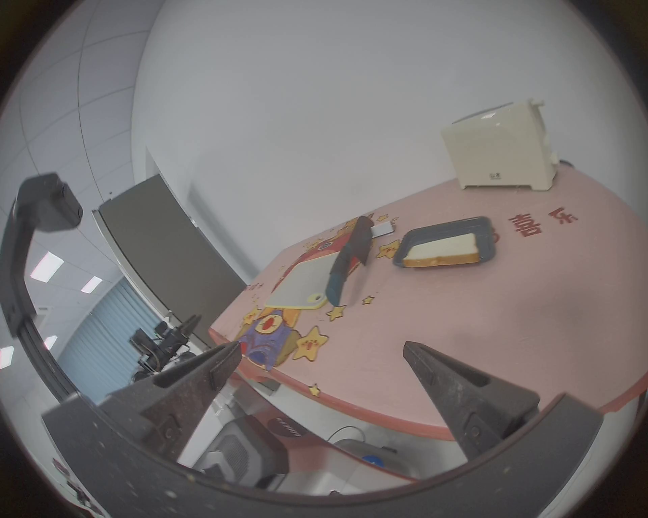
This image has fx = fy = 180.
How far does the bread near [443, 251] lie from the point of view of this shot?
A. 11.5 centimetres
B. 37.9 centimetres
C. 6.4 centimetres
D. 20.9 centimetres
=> D
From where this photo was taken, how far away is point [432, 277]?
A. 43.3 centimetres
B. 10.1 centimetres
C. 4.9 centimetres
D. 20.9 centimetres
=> D
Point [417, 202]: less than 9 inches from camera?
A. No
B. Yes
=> A
